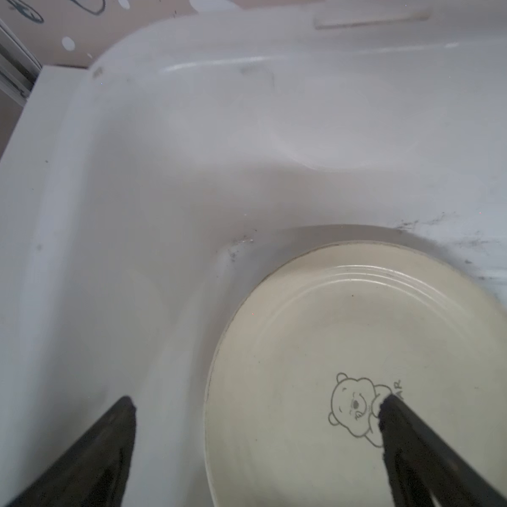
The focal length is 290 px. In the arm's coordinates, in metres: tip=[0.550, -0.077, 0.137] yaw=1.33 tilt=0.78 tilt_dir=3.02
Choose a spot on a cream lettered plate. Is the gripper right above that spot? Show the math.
Cream lettered plate: at (366, 322)
Where the gripper would land: (270, 376)
Gap right in the picture ≈ 0.067 m
Gap up in the picture ≈ 0.033 m
Picture right, in the arm's axes = (cos(yaw), sin(yaw)) = (cos(1.33), sin(1.33)) = (0.238, 0.971)
Picture up, in the arm's axes = (-sin(yaw), cos(yaw)) = (-0.971, 0.238)
Move = gap right × picture right + gap up × picture up = 0.067 × (0.238, 0.971) + 0.033 × (-0.971, 0.238) = (-0.016, 0.073) m
Goal = tip + move = (0.550, -0.077) + (-0.016, 0.073) = (0.534, -0.004) m
Length of the move = √((-0.016)² + 0.073²) = 0.075 m
Lined up (within 0.02 m)? 0.075 ≥ 0.02, so no
